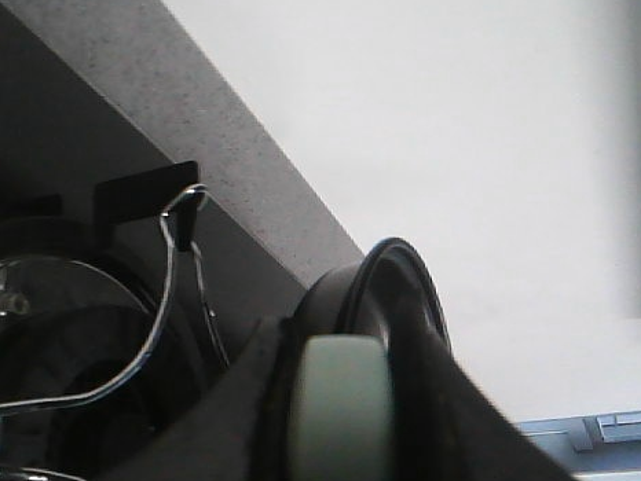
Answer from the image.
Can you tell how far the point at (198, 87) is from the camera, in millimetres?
Its depth is about 423mm.
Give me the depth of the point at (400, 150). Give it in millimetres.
Roughly 520mm from the viewpoint.
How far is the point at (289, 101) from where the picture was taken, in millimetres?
Looks like 474mm.
